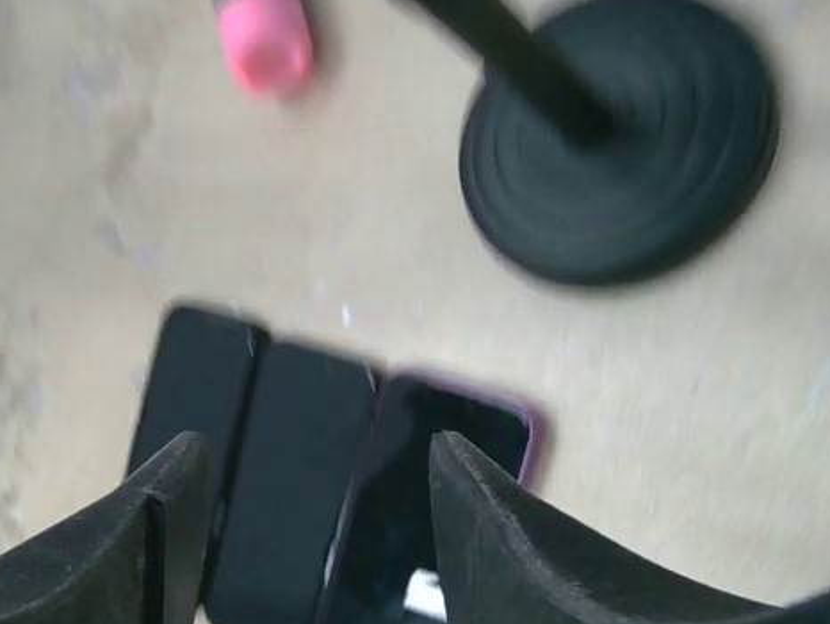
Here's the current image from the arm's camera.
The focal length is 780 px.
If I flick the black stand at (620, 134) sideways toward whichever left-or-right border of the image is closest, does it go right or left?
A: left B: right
B: right
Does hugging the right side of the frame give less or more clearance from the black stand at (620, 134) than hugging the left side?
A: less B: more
A: less
